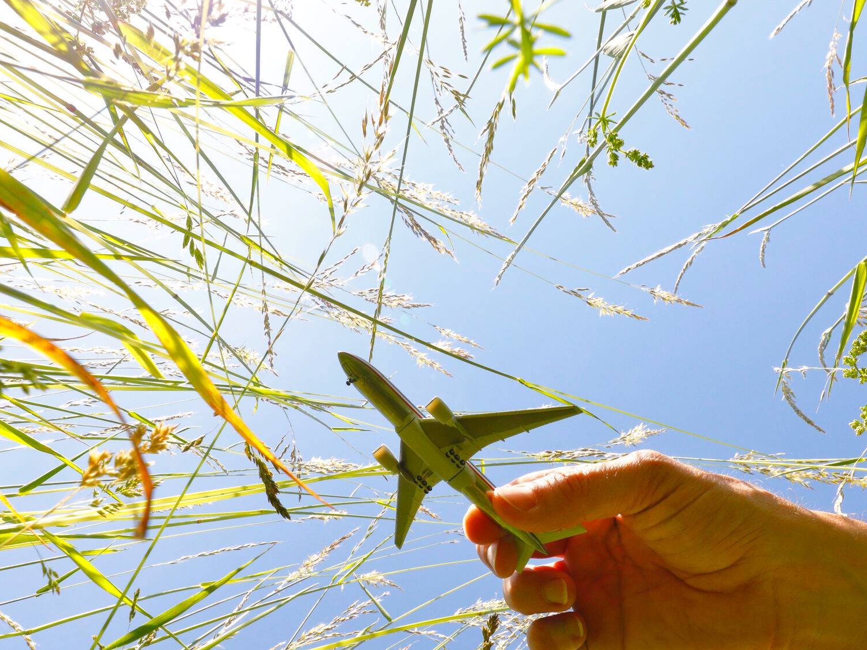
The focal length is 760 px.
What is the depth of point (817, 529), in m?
0.303
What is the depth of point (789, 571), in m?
0.306
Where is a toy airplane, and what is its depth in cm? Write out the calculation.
Location: (448, 449)
Endpoints: (341, 367), (578, 533)
Apparent size = sqrt((578 - 341)^2 + (533 - 367)^2) = 289 px
True size: about 9.5 cm
Depth = focal length * true size / apparent size = 760 * 9.5 / 289 = 25.0 cm
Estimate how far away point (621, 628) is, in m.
0.326
